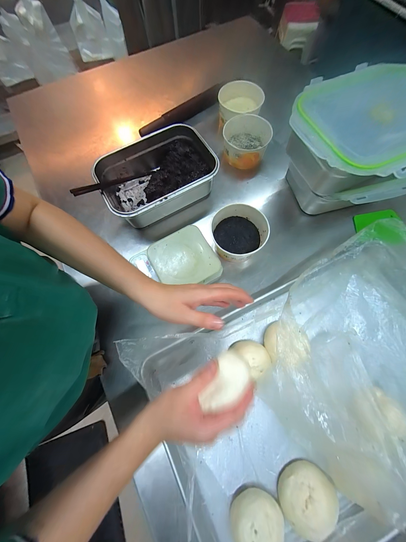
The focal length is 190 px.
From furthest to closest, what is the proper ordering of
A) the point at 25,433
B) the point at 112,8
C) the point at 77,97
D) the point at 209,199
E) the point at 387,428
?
the point at 112,8, the point at 77,97, the point at 209,199, the point at 387,428, the point at 25,433

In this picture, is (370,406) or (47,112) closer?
(370,406)

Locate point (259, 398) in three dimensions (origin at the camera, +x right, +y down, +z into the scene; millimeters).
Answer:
(114, 253, 370)

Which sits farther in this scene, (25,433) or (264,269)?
(264,269)

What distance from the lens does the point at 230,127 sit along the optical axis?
1.798 feet

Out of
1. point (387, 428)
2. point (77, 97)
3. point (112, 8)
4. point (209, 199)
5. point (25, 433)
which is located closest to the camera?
point (25, 433)

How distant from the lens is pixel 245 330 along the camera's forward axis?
0.414 meters

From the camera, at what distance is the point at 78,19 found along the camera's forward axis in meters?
1.287

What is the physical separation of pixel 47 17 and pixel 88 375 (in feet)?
7.136

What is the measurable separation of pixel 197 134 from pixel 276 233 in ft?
1.085

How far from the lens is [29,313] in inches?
7.54

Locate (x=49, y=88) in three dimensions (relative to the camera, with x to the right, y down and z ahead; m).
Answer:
(-0.954, -1.132, 1.156)

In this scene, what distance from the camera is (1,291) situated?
16.8 cm

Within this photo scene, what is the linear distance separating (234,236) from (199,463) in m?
0.464

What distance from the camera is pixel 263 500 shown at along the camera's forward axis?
1.022ft

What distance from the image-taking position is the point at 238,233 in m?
0.461

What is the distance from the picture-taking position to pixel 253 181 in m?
0.533

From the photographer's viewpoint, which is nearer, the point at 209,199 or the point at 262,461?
the point at 262,461

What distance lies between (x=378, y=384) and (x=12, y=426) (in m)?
0.544

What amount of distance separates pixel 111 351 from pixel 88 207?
1.288 feet

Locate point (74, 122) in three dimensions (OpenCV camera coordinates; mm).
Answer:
(-865, -1007, 1258)

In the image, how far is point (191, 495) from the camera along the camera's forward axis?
0.945 feet

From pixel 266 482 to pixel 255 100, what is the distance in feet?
3.026
